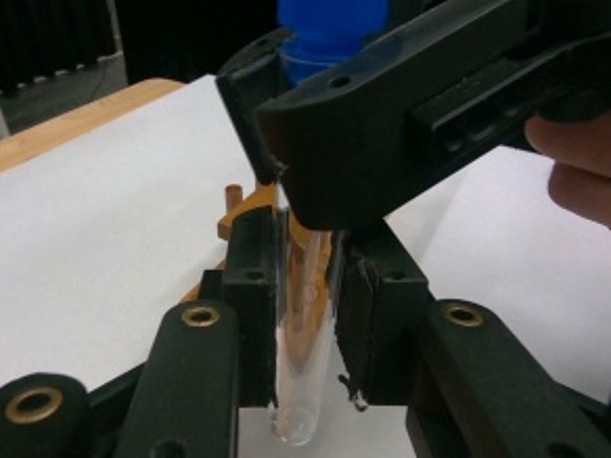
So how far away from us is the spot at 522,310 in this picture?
Approximately 29.7 centimeters.
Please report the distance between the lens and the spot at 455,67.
Approximately 5.9 centimeters.
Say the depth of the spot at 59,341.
Approximately 24.2 centimeters.
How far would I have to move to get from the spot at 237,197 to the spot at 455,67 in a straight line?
Approximately 19.7 centimeters.
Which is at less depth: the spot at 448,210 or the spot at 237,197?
The spot at 237,197.
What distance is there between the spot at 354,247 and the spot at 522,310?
Approximately 25.6 centimeters.
